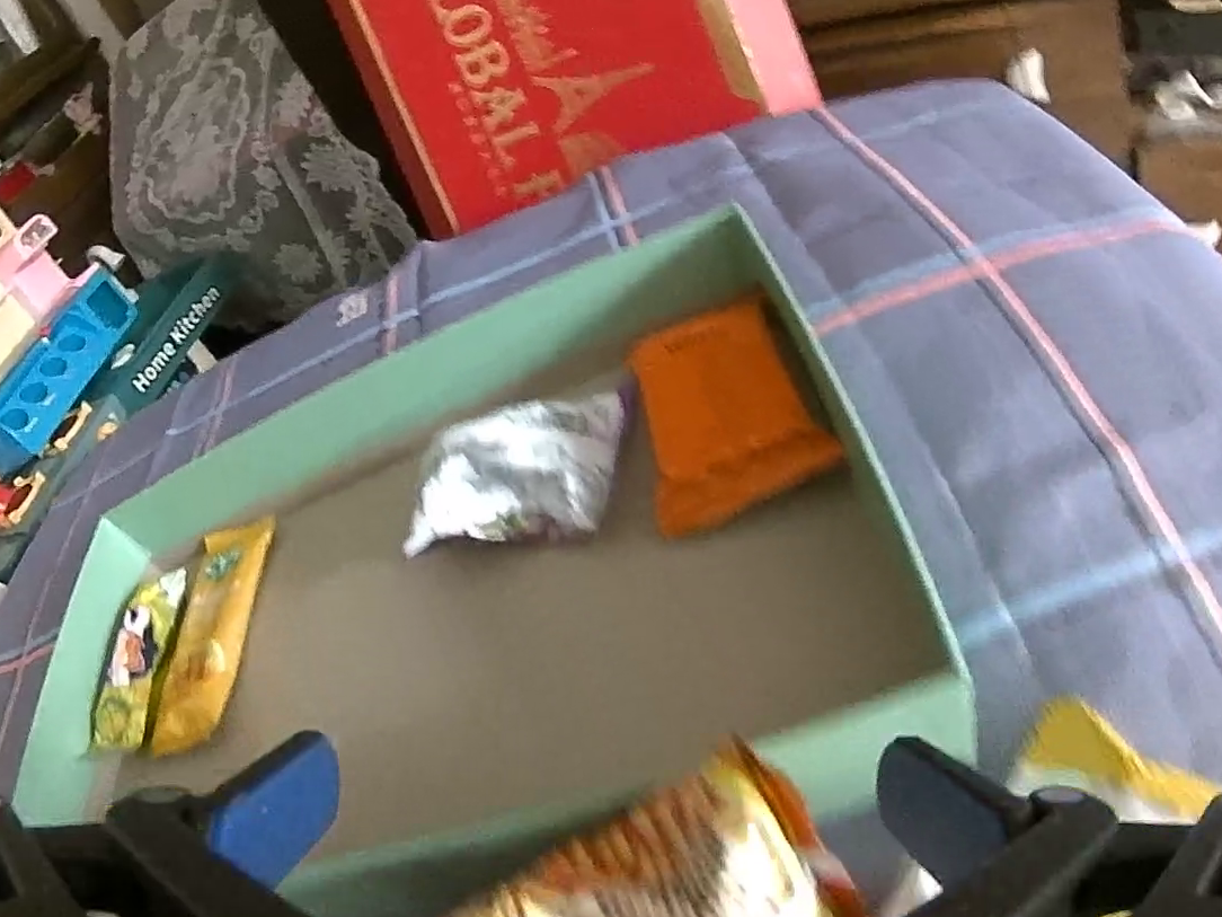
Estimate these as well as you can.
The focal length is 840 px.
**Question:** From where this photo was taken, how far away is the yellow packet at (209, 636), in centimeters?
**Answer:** 36.9

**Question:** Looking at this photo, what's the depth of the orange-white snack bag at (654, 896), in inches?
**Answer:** 6.7

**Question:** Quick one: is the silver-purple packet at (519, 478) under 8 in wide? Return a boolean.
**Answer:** true

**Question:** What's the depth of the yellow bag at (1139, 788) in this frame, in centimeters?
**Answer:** 17.2

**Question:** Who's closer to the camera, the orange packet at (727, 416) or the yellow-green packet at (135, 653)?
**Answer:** orange packet

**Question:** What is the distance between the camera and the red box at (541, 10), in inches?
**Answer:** 21.6

